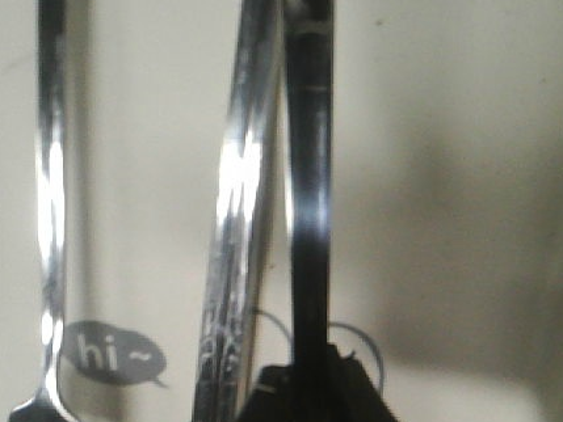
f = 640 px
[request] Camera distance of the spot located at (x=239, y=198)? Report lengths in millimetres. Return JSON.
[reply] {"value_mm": 154}
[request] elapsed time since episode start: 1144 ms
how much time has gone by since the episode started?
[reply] 1144 ms
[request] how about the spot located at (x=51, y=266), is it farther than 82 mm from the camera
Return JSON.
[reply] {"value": true}
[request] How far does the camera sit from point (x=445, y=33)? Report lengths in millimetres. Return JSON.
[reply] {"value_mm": 131}
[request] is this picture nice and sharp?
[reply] no, it's pretty blurry
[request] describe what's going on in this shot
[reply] a few long, thin, shiny metal pieces that look like utensil handles lie over a pale surface. the surface has a grey speech bubble reading "hi ~" and some thin curved lines printed on it. a dark shape sits at the bottom, near the end of the darkest rod.
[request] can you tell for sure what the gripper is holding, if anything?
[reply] no, it's not clear
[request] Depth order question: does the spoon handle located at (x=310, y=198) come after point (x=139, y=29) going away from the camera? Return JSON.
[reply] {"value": false}
